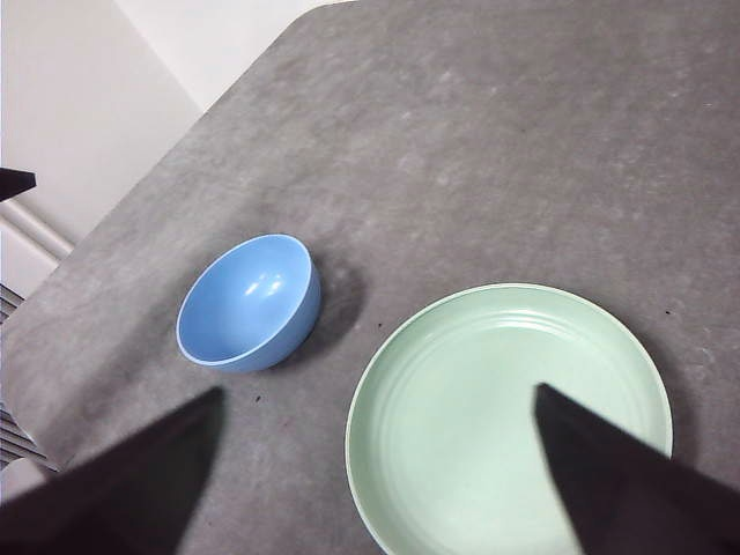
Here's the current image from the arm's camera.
Q: Gripper-frame vertical error to the green plate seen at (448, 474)?
a. down by 17 centimetres
b. up by 17 centimetres
A: a
Q: Based on this wrist cam shot, is the green plate left of where the TCP is now?
a. Yes
b. No
A: b
Q: In the left-right direction, how far is the blue bowl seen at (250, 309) from the fingers?
a. left by 12 centimetres
b. right by 12 centimetres
A: a
Q: After going 10 centimetres forward, am I still short of the green plate?
a. No
b. Yes
A: b
Q: fingertips to the blue bowl, forward component along the approach axis only?
a. 21 centimetres
b. 59 centimetres
c. 35 centimetres
A: c
